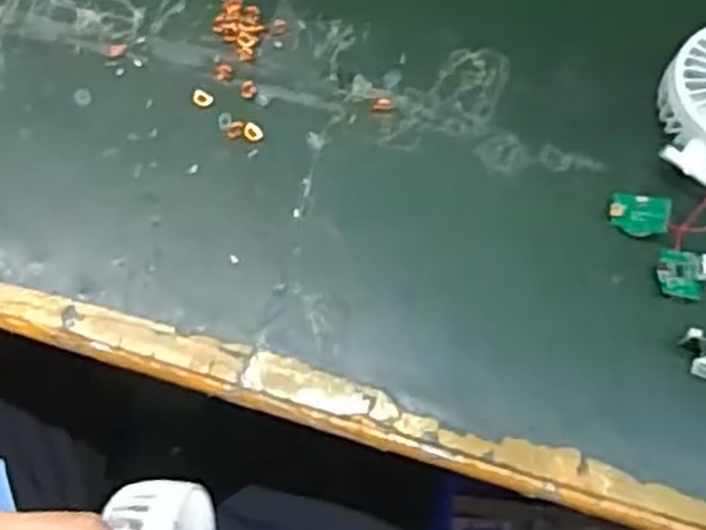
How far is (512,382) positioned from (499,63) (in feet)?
0.671

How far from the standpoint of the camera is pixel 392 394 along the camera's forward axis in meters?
0.482

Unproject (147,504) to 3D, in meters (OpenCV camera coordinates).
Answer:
(-0.100, 0.115, 0.411)

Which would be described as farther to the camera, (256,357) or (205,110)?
(205,110)

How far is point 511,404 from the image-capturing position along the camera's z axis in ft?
1.599

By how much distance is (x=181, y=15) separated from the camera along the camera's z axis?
548 millimetres

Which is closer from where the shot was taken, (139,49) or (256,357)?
(256,357)

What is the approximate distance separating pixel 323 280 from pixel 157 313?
0.099 metres

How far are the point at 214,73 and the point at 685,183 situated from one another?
29.1 centimetres

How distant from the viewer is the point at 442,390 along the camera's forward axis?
0.487 m

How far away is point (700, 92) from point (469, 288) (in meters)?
0.175

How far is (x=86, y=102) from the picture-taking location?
52.1 cm

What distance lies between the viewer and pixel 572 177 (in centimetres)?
53.2

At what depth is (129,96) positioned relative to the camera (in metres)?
0.526

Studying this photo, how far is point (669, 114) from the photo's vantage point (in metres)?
0.533

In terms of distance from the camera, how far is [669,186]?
20.57 inches

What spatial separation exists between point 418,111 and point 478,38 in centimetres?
6.7

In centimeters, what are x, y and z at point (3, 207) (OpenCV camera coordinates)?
(-21.6, -3.5, 49.9)

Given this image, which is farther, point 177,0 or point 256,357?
point 177,0

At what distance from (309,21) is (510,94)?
0.138 metres

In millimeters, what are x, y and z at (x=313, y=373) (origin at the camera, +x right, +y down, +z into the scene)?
(-23, 60, 480)
